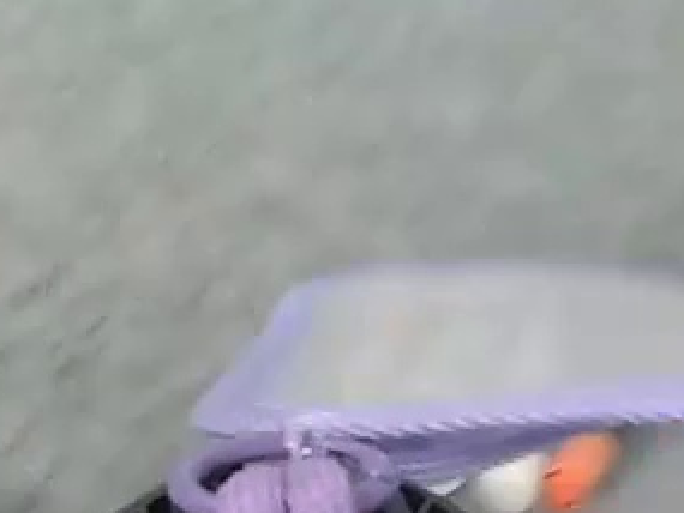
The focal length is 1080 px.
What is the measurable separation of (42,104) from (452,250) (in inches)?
6.31

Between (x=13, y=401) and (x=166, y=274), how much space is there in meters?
0.063

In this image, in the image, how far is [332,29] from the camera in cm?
43.8

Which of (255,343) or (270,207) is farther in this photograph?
(270,207)

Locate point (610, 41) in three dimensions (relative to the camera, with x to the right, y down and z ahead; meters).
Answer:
(0.109, -0.087, 0.441)

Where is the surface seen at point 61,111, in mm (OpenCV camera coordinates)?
(-102, -53, 400)

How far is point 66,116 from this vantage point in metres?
0.398

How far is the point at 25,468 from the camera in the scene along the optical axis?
30.4 centimetres

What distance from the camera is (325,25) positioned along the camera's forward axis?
1.441 feet

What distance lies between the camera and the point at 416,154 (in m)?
0.394

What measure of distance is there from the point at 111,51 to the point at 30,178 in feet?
0.235

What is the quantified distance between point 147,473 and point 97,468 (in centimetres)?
1.4

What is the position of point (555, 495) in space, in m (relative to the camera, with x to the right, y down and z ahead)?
(0.057, 0.064, 0.286)

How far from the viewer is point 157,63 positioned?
0.420 meters

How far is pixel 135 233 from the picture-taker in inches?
14.30

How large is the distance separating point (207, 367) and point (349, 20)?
17.8cm

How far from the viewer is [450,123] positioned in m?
0.406

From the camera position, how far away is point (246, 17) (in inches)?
17.33

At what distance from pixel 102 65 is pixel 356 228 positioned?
0.407ft
